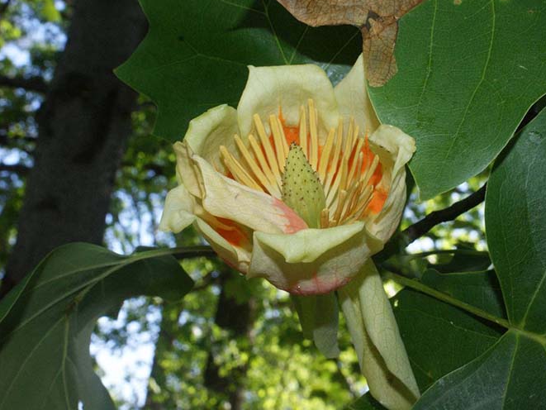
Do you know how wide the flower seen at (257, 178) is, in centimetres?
~6.2 cm.
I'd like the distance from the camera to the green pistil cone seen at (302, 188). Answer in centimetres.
~26.0 cm.
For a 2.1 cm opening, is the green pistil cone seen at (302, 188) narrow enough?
Yes.
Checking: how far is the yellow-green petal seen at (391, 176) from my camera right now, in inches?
~9.7 in.
